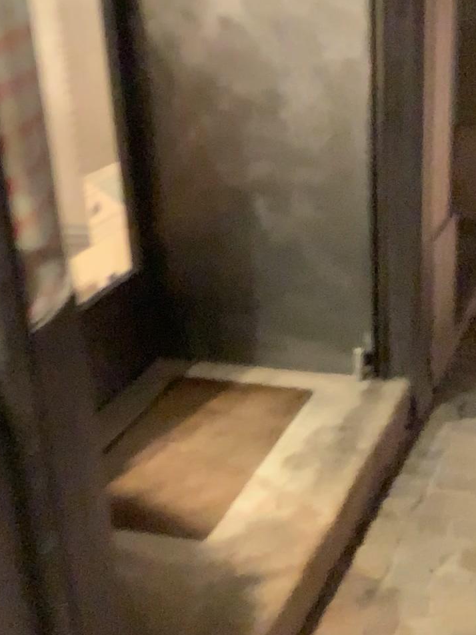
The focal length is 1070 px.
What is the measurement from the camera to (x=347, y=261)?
271 centimetres

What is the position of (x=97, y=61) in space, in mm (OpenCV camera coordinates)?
(-350, -638, 2726)

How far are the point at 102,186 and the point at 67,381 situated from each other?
1356 millimetres

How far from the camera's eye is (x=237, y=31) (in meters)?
2.59

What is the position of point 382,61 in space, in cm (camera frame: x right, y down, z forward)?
(34, -60, 253)

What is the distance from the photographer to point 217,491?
2324 mm

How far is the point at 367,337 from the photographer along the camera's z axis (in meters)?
2.76

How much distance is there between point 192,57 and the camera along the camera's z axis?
2.66 meters

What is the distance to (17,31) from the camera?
103 inches

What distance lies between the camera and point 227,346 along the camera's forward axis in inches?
115

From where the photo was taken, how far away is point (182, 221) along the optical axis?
2.83m

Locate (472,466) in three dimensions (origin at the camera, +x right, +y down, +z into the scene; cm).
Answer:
(58, 37, 261)

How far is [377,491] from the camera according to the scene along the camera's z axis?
8.22 ft
